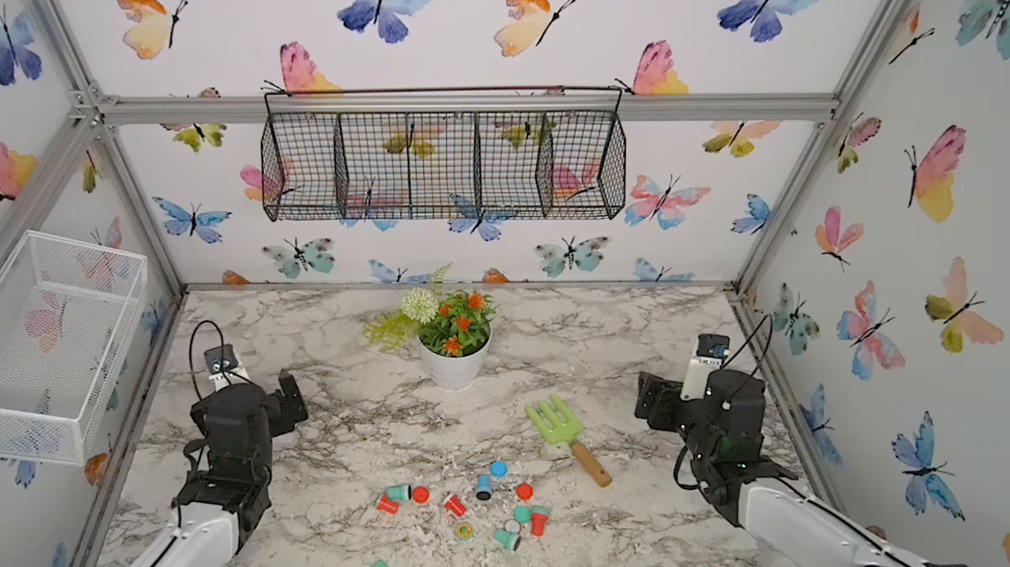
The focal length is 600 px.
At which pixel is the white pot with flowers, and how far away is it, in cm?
(451, 329), 97.2 cm
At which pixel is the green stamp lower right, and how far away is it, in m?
(510, 542), 0.876 m
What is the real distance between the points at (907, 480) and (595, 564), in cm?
45.2
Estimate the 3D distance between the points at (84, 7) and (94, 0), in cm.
2.8
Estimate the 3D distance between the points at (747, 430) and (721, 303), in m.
0.61
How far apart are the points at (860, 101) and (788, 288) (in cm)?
34.2
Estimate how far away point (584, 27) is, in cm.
88.7
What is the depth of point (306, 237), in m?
1.20
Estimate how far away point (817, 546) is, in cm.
52.2
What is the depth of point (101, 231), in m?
1.02
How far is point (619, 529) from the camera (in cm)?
91.1
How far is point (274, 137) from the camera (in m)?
0.97
